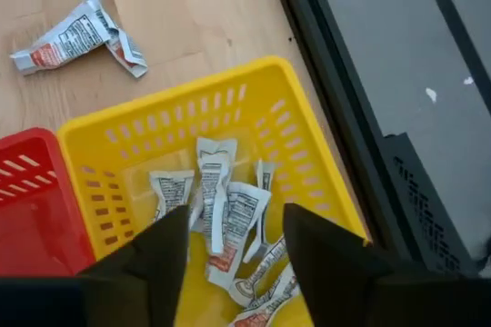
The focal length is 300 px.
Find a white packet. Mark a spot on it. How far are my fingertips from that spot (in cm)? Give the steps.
Where the fingertips would meet: at (234, 216), depth ~ 10.9 cm
White packet: at (248, 198), depth ~ 16.8 cm
Ahead = object depth - fingertip depth = 16.8 - 10.9 = 5.9 cm
Right of the fingertips ~ 1.4 cm
Down from the fingertips ~ 0.0 cm
Distance = sqrt(ahead**2 + right**2 + down**2) = sqrt(5.9**2 + 1.4**2 + 0.0**2) = 6.1 cm
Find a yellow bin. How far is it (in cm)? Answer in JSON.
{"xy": [245, 104], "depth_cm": 16.0}
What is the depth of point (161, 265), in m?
0.067
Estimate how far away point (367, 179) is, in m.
0.175
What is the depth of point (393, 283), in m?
0.053
